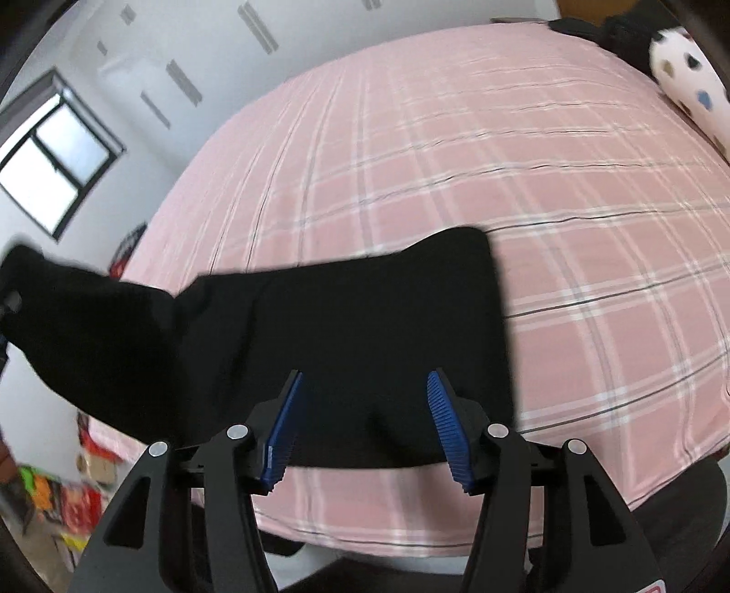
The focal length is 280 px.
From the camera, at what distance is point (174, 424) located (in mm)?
232

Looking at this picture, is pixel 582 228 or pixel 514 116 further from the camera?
pixel 514 116

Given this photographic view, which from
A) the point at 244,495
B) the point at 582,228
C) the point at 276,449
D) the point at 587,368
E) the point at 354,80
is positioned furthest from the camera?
the point at 354,80

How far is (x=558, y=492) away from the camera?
0.05 meters

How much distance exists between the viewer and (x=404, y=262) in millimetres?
239

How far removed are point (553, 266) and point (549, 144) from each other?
0.682ft

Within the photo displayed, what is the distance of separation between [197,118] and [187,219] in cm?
193.6

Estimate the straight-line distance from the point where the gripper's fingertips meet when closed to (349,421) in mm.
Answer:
80

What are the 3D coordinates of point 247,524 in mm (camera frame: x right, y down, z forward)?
(-26, 50, 45)

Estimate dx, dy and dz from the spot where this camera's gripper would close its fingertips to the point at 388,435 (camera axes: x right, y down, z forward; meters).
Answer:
(0.014, 0.054, 0.050)

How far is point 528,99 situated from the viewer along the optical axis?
1.103 feet

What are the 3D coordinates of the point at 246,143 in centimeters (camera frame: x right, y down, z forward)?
(-25.9, -34.7, 50.4)

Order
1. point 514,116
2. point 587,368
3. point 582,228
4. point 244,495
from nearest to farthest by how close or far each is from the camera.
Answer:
point 244,495, point 587,368, point 582,228, point 514,116

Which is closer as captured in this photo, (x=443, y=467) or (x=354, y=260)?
(x=443, y=467)

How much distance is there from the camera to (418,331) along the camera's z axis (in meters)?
0.21

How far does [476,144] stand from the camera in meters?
0.30

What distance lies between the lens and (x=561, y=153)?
250 millimetres

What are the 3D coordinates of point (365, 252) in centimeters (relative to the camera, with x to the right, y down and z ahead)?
(0.0, -4.8, 26.2)

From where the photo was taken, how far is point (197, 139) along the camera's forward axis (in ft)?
5.52

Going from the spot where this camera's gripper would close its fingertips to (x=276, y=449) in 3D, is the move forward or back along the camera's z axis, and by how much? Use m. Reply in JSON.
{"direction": "back", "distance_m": 0.053}

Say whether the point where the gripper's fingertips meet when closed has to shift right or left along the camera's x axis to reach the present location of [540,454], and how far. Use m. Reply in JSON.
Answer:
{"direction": "right", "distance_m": 0.055}

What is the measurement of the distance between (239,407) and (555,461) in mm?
240

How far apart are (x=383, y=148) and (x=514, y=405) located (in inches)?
13.65

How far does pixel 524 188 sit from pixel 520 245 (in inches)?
3.20

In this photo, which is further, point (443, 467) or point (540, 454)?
point (443, 467)

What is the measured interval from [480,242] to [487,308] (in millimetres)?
63

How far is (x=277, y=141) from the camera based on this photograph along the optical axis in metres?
0.46
